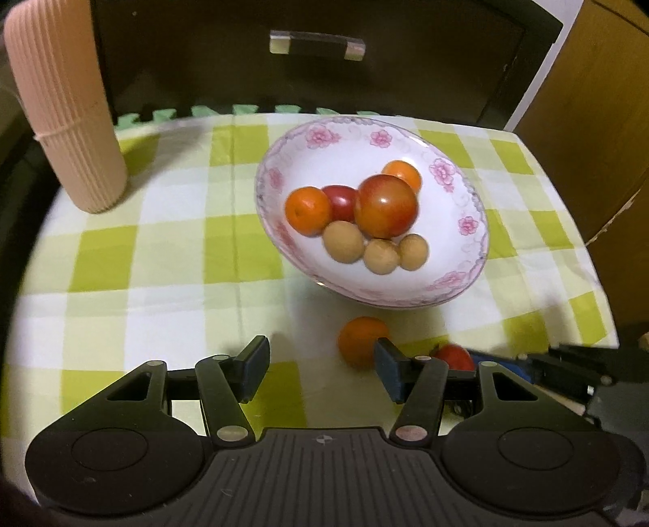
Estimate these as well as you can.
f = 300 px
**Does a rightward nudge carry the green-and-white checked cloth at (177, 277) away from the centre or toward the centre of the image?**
Toward the centre.

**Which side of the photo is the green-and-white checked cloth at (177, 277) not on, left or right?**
Right.

